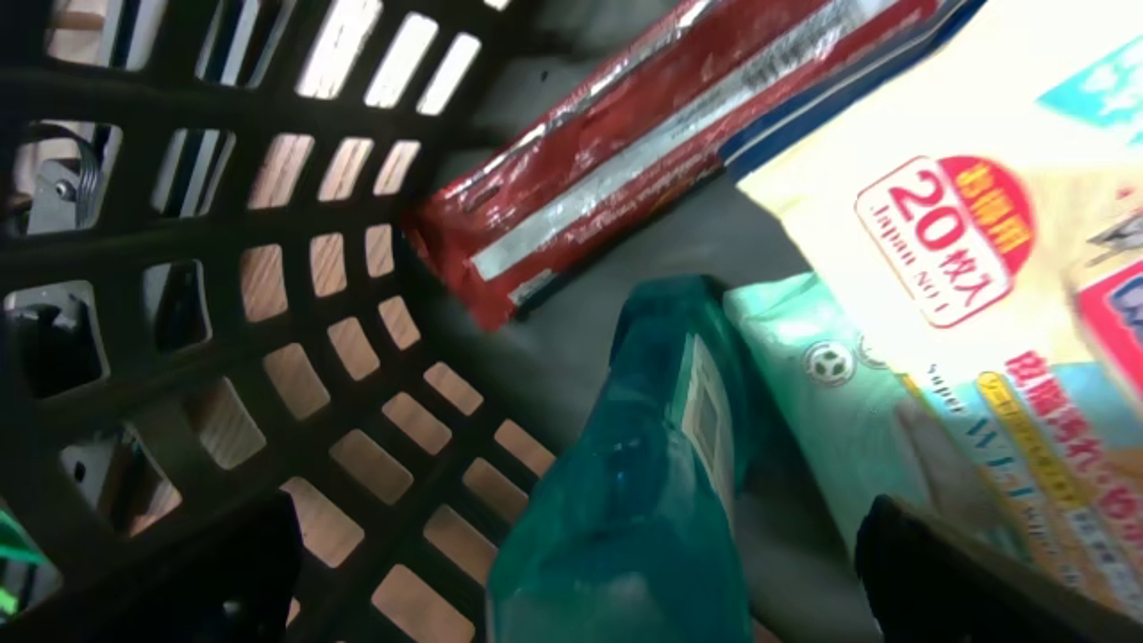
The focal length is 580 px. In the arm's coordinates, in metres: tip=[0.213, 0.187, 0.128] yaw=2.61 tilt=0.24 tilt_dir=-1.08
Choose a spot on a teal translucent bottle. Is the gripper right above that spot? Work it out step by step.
Teal translucent bottle: pixel (617, 570)
Where the gripper would land: (570, 528)
Gap right in the image ≈ 0.010 m
Gap up in the image ≈ 0.009 m (as if seen from straight overhead; perspective puts the point's pixel below the landing spot)
Image right, in the arm's axes = (cos(yaw), sin(yaw)) = (cos(2.61), sin(2.61)) = (-0.862, 0.507)
Image up, in the arm's axes = (-sin(yaw), cos(yaw)) = (-0.507, -0.862)
Move = gap right × image right + gap up × image up = 0.010 × (-0.862, 0.507) + 0.009 × (-0.507, -0.862) = (-0.013, -0.003) m
Target = tip + move = (0.213, 0.187) + (-0.013, -0.003) = (0.200, 0.184) m
Length of the move = √((-0.013)² + (-0.003)²) = 0.013 m
Lined up (within 0.02 m)? 0.013 < 0.02, so yes
